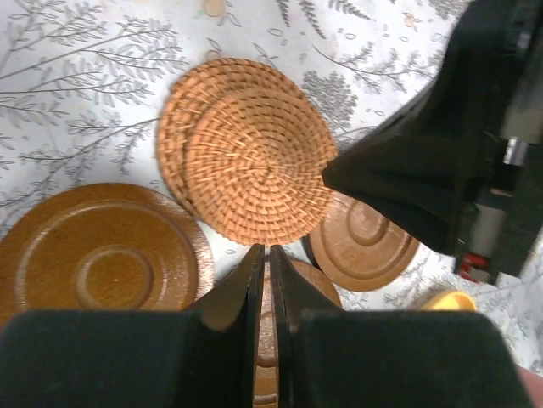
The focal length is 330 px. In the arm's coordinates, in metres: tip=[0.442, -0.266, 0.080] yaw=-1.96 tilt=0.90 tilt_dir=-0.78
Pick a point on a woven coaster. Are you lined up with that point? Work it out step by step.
Woven coaster: at (259, 150)
Where the gripper would land if it went straight down: (228, 234)
Gap right in the picture ≈ 0.019 m
Gap up in the picture ≈ 0.050 m
Picture right, in the arm's axes = (cos(yaw), sin(yaw)) = (cos(-1.96), sin(-1.96)) = (-0.379, -0.925)
Picture up, in the arm's axes = (-sin(yaw), cos(yaw)) = (0.925, -0.379)
Move = gap right * picture right + gap up * picture up = 0.019 * (-0.379, -0.925) + 0.050 * (0.925, -0.379) = (0.039, -0.037) m
New position = tip + move = (0.442, -0.266) + (0.039, -0.037) = (0.481, -0.303) m
Length of the move = sqrt(0.039^2 + (-0.037)^2) = 0.054 m
Lined up (within 0.02 m)? 0.054 >= 0.02, so no
